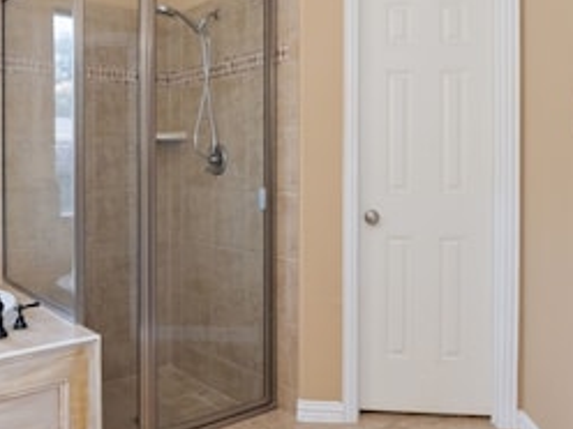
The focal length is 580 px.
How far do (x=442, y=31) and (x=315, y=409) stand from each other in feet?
5.71

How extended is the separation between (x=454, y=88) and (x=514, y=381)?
4.16 ft

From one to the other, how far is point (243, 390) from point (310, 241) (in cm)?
77

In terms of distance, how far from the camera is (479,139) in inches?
103

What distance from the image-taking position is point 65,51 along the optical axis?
2.17 metres

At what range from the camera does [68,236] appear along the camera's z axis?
7.26 ft

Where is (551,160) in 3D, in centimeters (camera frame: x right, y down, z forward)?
(96, -21, 229)

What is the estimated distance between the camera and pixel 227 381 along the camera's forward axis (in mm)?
2705

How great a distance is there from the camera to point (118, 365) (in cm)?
232

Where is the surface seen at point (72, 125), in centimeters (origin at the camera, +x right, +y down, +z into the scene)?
(-84, -35, 214)

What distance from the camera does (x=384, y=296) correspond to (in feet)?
8.80

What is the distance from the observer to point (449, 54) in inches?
102

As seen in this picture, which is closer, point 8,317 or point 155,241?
point 8,317

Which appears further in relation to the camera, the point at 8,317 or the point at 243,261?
the point at 243,261

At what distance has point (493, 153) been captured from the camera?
2.59 meters

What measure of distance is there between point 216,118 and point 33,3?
97 centimetres

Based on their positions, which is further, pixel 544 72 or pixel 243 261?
pixel 243 261

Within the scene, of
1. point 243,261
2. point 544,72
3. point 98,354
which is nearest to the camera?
point 98,354

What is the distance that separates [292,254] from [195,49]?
1.02 m

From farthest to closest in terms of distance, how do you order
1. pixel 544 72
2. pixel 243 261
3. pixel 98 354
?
pixel 243 261 → pixel 544 72 → pixel 98 354

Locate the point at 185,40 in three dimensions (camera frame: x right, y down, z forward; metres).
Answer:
(-0.46, -0.77, 2.48)

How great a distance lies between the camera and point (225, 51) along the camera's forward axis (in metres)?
2.63

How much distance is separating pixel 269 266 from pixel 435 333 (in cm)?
78
